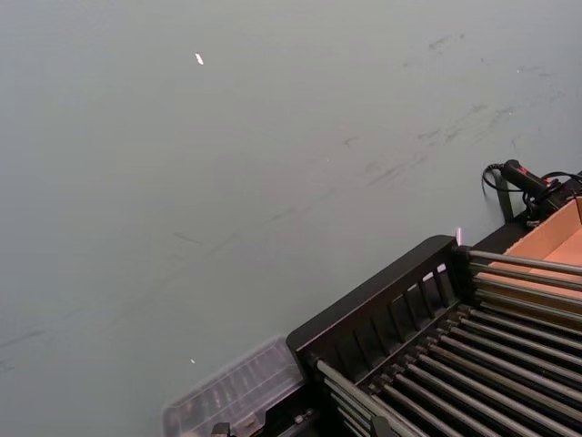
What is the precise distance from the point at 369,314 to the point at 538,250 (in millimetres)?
221

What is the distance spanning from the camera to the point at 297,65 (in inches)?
15.32

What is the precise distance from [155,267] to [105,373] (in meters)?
0.109

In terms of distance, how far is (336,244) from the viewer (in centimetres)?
43.1

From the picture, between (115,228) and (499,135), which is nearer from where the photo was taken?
(115,228)

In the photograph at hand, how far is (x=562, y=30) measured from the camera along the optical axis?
1.859ft

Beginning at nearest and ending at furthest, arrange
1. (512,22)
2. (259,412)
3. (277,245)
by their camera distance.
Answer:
(259,412)
(277,245)
(512,22)

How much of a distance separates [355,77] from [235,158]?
0.575 feet

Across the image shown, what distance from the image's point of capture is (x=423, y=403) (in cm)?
29.2

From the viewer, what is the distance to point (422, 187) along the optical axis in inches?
18.95

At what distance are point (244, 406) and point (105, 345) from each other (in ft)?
0.465

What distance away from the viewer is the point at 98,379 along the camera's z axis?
0.336 m

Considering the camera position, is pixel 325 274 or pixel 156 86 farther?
pixel 325 274

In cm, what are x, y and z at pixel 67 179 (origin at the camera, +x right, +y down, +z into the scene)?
(-19.7, -3.4, 31.1)

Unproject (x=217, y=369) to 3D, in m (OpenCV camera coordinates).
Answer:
(-0.081, 0.159, 0.380)

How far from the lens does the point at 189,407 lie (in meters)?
0.350

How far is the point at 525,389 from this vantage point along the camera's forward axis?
261 millimetres

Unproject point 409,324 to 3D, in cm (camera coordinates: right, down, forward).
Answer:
(11.8, 10.9, 36.9)

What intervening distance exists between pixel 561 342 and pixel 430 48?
369mm

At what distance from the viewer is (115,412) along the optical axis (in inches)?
13.59

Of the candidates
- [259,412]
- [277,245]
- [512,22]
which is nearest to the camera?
[259,412]

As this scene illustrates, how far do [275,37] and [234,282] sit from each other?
0.855 ft
